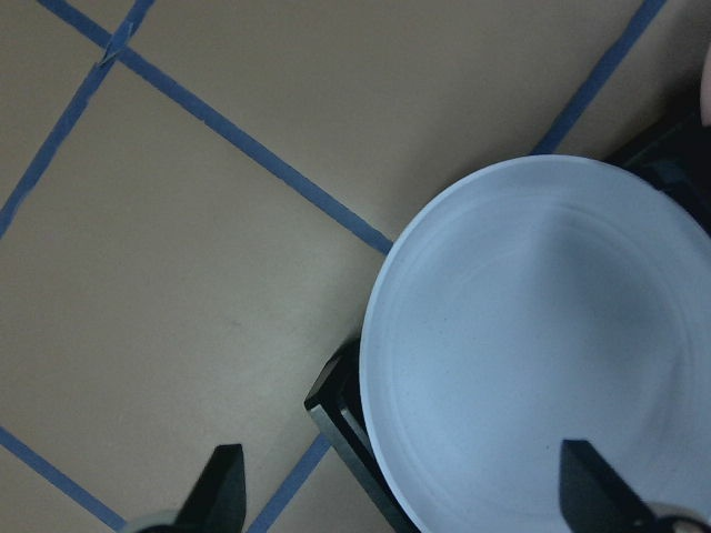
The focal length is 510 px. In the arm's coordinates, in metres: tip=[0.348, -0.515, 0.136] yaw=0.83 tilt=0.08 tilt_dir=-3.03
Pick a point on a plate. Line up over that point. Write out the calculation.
Plate: at (539, 313)
Going straight down, the gripper lands at: (395, 369)
Gap right in the picture ≈ 0.077 m
Gap up in the picture ≈ 0.026 m
Picture right, in the arm's axes = (cos(yaw), sin(yaw)) = (cos(0.83), sin(0.83)) = (0.675, 0.738)
Picture up, in the arm's axes = (-sin(yaw), cos(yaw)) = (-0.738, 0.675)
Move = gap right * picture right + gap up * picture up = 0.077 * (0.675, 0.738) + 0.026 * (-0.738, 0.675) = (0.033, 0.074) m
Target = tip + move = (0.348, -0.515) + (0.033, 0.074) = (0.381, -0.441) m
Distance to move = sqrt(0.033^2 + 0.074^2) = 0.081 m
Lined up to begin with (within 0.02 m)? 0.081 >= 0.02, so no
